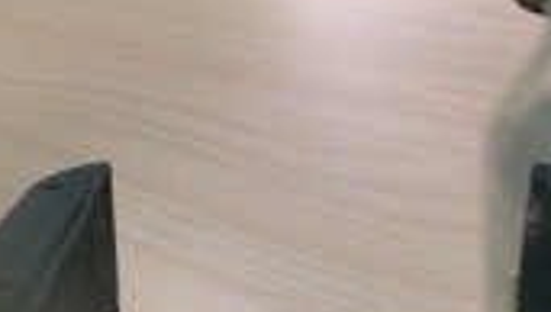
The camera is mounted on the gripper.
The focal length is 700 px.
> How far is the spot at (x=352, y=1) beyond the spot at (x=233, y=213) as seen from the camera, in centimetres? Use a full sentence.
Compared with the spot at (x=233, y=213), the spot at (x=352, y=1) is farther from the lens by 9.9 cm.
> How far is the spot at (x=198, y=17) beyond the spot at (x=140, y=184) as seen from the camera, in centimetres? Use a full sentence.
Compared with the spot at (x=140, y=184), the spot at (x=198, y=17) is farther from the lens by 9.6 cm.
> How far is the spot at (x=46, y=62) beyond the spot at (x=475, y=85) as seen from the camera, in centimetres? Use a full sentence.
Compared with the spot at (x=475, y=85), the spot at (x=46, y=62) is farther from the lens by 10.4 cm.
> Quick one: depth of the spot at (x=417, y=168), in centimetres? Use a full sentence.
Looking through the camera, the spot at (x=417, y=168) is about 31.1 cm away.
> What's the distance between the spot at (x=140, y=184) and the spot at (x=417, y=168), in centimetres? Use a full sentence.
The direct distance between the spot at (x=140, y=184) and the spot at (x=417, y=168) works out to 13.4 cm.
